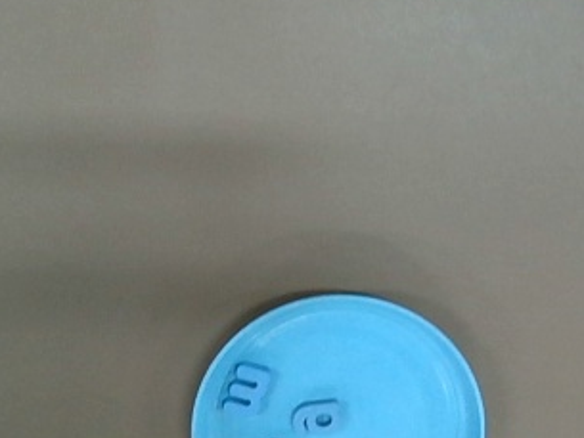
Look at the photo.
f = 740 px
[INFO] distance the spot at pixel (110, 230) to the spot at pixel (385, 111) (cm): 19.8
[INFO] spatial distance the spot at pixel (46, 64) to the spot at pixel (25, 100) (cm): 2.7
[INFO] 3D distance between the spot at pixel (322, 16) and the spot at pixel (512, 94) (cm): 13.2
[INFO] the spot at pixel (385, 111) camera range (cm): 47.9
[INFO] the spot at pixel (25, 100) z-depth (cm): 49.0
